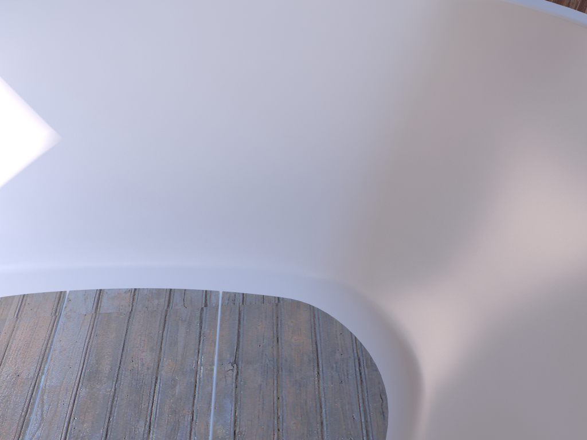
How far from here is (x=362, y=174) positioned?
42.0 inches

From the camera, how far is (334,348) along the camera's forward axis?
3.74ft

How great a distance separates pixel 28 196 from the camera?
1.20m

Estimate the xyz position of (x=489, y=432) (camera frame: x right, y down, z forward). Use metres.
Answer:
(0.33, 0.36, 0.86)

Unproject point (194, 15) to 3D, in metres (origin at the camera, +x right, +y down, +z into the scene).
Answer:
(-0.18, -0.37, 0.92)

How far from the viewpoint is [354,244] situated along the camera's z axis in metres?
1.16

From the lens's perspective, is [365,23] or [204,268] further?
[204,268]

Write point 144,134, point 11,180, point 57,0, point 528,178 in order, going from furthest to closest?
point 11,180 → point 144,134 → point 57,0 → point 528,178

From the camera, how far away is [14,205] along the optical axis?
1.21 metres

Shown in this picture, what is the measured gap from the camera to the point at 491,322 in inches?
37.0

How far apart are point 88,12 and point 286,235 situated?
0.61 m

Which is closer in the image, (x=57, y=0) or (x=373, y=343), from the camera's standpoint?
(x=57, y=0)

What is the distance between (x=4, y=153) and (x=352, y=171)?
0.77 meters

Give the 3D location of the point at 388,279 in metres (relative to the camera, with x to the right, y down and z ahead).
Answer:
(0.21, 0.13, 1.13)

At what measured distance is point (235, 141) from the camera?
108 cm

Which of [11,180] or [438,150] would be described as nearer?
[438,150]

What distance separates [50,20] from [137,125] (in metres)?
0.25

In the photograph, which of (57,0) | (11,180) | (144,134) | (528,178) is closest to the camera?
(528,178)

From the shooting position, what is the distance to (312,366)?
112 cm

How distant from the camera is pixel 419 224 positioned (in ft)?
3.43

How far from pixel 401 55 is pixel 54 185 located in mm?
825

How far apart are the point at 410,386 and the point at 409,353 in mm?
67

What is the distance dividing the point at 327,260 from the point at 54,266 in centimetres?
70
